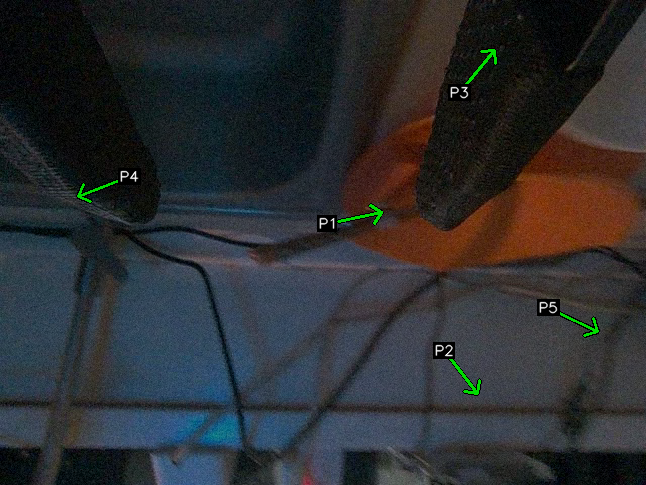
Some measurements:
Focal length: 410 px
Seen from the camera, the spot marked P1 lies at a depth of 26.6 cm.
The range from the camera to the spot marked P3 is 6.3 cm.
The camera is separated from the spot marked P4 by 7.6 cm.
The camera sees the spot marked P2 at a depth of 44.7 cm.
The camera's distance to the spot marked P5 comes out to 48.6 cm.
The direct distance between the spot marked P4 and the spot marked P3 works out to 7.7 cm.
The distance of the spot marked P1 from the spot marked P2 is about 29.2 cm.
